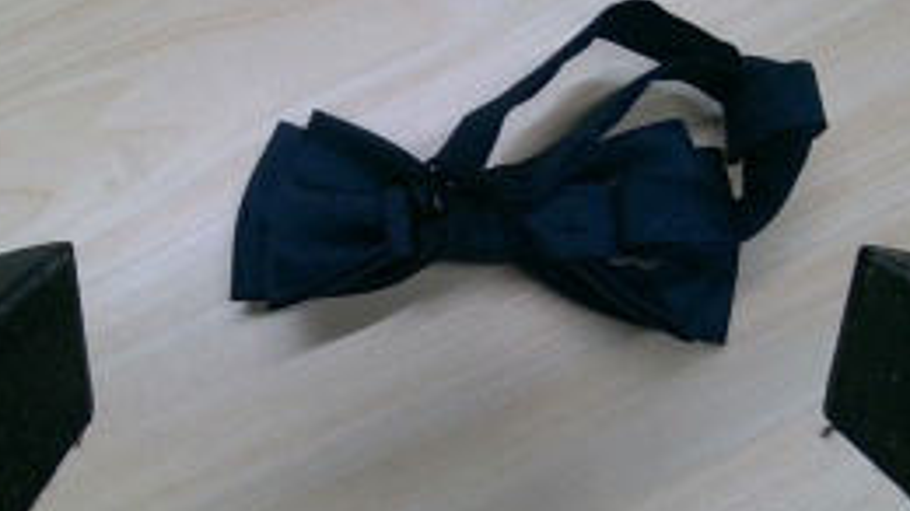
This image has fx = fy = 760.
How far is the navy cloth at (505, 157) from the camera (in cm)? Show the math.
Physical span ≈ 12.2 cm
Opposite edges: (275, 139), (791, 180)
Apparent span = √((791 - 275)² + (180 - 139)²) = 518 px
Distance = focal length × physical span / apparent span = 760 × 12.2 / 518 = 17.9 cm
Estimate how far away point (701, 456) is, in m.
0.170
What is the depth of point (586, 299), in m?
0.175
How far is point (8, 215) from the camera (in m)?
0.204
